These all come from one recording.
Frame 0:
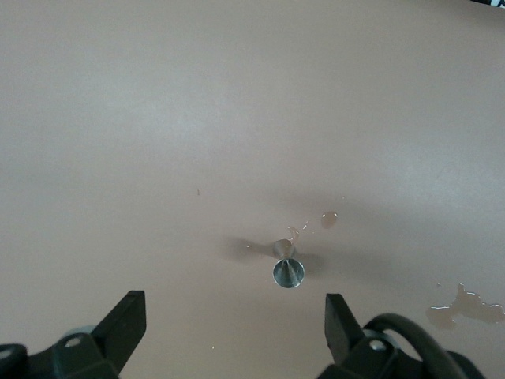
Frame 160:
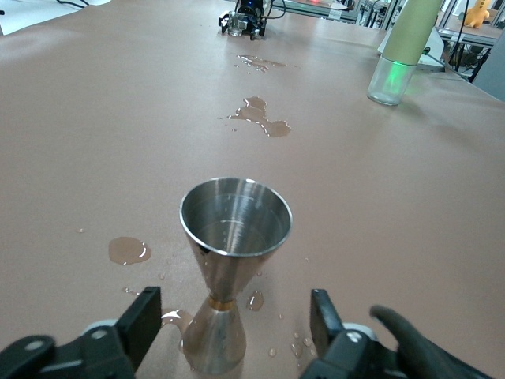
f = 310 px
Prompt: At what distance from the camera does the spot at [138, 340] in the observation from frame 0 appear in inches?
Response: 5.6in

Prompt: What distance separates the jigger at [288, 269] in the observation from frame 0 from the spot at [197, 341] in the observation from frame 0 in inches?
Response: 10.7in

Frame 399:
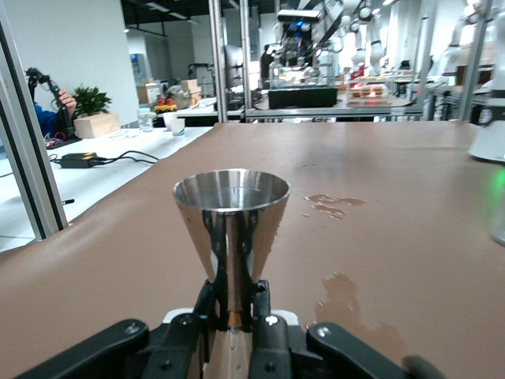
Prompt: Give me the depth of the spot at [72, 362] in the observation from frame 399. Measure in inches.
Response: 3.7in

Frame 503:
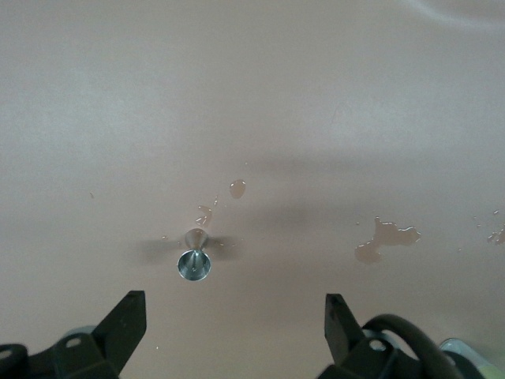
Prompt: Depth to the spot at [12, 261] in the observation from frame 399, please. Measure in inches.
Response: 18.6in

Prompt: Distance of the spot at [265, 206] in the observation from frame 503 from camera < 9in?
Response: no

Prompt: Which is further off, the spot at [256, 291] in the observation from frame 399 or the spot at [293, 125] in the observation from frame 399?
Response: the spot at [293, 125] in the observation from frame 399

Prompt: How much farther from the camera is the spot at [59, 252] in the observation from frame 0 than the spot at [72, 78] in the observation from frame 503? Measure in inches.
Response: 4.4in

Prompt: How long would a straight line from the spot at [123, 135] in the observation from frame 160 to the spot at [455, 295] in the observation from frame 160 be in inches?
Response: 15.6in

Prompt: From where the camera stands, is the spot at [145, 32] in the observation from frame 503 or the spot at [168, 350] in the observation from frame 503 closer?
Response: the spot at [145, 32] in the observation from frame 503

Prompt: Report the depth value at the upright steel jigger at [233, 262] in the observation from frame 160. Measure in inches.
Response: 4.7in

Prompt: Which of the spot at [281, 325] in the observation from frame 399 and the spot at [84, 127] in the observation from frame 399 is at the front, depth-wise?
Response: the spot at [281, 325] in the observation from frame 399

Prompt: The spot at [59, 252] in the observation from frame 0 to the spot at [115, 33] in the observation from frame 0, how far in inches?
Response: 16.8in

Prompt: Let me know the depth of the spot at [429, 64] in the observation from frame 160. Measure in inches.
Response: 38.9in

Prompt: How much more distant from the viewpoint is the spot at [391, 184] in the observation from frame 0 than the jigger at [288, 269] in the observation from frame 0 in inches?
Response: 3.1in

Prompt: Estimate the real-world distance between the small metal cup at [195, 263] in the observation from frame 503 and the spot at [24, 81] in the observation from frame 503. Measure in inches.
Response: 15.2in

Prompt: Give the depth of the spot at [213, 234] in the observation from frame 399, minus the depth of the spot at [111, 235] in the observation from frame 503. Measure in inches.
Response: -16.6in

